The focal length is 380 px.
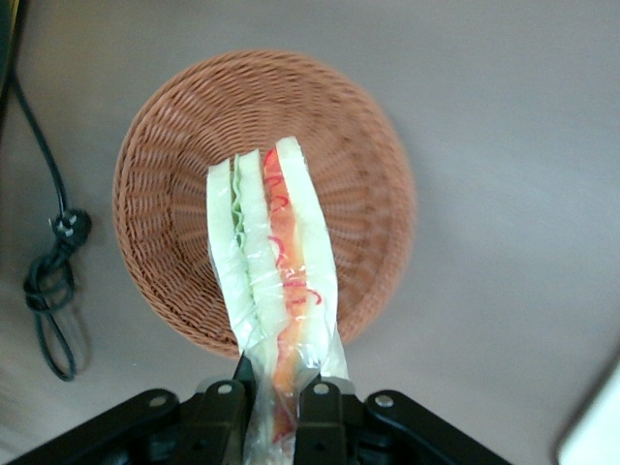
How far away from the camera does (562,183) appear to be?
1.146 ft

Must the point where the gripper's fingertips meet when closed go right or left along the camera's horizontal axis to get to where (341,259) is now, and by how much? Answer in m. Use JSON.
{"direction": "right", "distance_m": 0.041}

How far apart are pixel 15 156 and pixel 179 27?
257 millimetres

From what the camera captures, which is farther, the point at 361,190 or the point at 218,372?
the point at 218,372

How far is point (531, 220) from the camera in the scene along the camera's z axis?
359mm

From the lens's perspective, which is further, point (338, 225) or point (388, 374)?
point (388, 374)

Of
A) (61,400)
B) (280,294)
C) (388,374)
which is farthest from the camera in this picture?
(61,400)

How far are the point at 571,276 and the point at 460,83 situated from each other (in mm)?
214

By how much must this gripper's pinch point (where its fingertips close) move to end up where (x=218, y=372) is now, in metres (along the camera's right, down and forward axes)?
(-0.101, 0.109, 0.285)

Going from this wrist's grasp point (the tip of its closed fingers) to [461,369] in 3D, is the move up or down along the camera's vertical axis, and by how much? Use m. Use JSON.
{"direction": "down", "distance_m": 0.087}

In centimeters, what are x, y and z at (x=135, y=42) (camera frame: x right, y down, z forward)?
(-19.1, -21.0, 40.0)

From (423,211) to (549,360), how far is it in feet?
0.651

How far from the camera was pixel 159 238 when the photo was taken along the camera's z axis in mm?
406

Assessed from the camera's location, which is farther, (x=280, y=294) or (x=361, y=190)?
(x=361, y=190)

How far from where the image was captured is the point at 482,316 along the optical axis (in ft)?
1.254

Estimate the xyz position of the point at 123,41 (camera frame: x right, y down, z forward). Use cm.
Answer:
(-20.4, -21.2, 40.2)

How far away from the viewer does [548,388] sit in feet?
1.254

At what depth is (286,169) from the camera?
157 millimetres

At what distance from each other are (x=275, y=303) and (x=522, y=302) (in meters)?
0.326

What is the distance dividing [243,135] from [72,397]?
41.8 cm

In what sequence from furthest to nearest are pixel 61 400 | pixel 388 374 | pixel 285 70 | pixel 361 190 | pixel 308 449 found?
pixel 61 400 > pixel 388 374 > pixel 361 190 > pixel 285 70 > pixel 308 449

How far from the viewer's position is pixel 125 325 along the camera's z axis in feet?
1.514

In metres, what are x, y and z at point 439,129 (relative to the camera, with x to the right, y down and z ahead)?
(0.122, -0.104, 0.361)

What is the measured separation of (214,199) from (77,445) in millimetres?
96

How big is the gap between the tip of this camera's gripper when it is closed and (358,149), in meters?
0.242

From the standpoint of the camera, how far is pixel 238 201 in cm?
15.5

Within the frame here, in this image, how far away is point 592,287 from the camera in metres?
0.359
